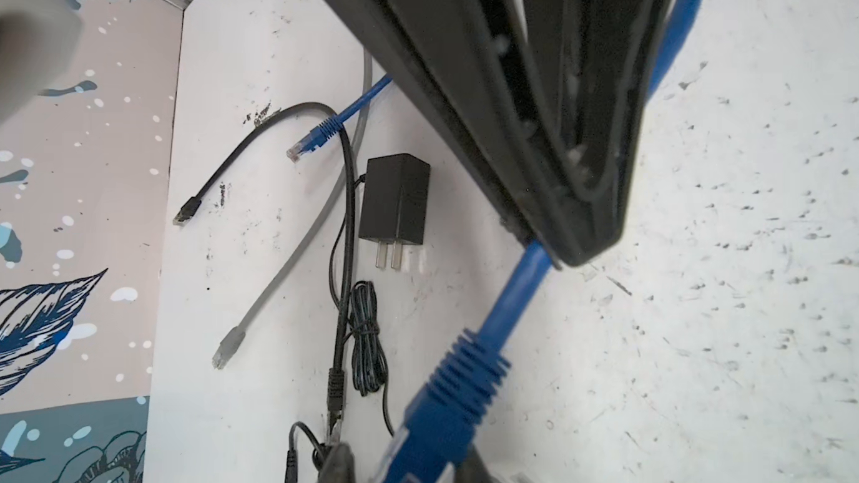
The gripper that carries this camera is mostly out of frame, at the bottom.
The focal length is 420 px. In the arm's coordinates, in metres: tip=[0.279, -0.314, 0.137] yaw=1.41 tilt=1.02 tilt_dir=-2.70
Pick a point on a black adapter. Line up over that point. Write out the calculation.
Black adapter: pixel (392, 200)
Spot straight below the gripper: (396, 461)
Gap right in the picture: about -0.090 m
Gap up in the picture: about 0.106 m
Picture right, in the arm's axes = (cos(yaw), sin(yaw)) = (cos(1.41), sin(1.41)) = (0.160, 0.987)
Picture up, in the arm's axes = (-sin(yaw), cos(yaw)) = (-0.987, 0.160)
Move = gap right * picture right + gap up * picture up = -0.090 * (0.160, 0.987) + 0.106 * (-0.987, 0.160) = (-0.119, -0.072) m
Target = tip + move = (0.279, -0.314) + (-0.119, -0.072) = (0.160, -0.386) m
Length of the move = sqrt((-0.119)^2 + (-0.072)^2) = 0.139 m
Lined up before the move (within 0.02 m)? 0.139 >= 0.02, so no
